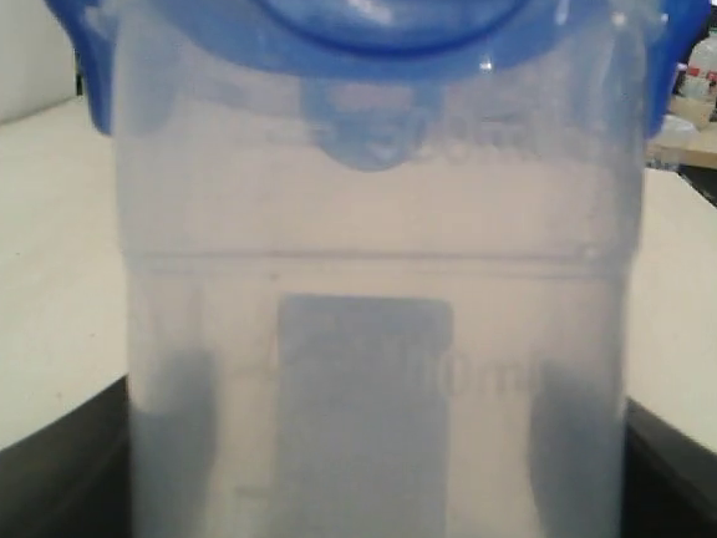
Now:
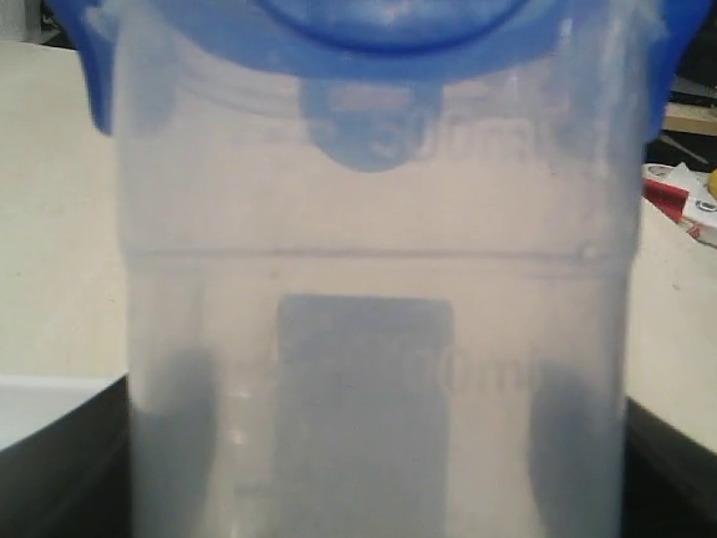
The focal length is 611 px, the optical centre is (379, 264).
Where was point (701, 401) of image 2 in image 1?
out of view
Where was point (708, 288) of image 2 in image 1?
out of view
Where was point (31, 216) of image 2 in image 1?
[118, 269]
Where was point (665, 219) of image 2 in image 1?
out of view
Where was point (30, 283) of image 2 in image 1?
[104, 346]
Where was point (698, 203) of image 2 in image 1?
out of view
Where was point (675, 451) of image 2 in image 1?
on the gripper
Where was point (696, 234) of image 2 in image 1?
out of view
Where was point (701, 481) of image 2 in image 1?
on the gripper
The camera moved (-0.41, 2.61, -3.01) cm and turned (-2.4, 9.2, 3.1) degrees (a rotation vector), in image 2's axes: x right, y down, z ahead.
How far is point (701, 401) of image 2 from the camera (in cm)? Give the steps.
Same point in image 1: out of view, so can't triangulate
Estimated depth: about 29.4 cm
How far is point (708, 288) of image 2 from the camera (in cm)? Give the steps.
Same point in image 1: out of view, so can't triangulate
Estimated depth: about 40.8 cm
